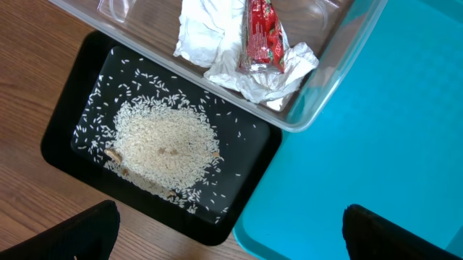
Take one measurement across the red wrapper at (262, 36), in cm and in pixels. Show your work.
Real size ≈ 4.8 cm
Endpoints: (241, 36), (282, 36)
Size in pixels = 282 - 241 = 41 px
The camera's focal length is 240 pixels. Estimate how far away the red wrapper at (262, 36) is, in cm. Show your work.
Distance from the camera = focal length * real size / size in pixels = 240 * 4.8 / 41 = 28.1 cm
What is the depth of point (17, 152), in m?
0.344
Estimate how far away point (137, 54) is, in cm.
31.5
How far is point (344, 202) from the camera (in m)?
0.329
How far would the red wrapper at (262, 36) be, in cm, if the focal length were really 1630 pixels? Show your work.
Distance from the camera = focal length * real size / size in pixels = 1630 * 4.8 / 41 = 190.8 cm
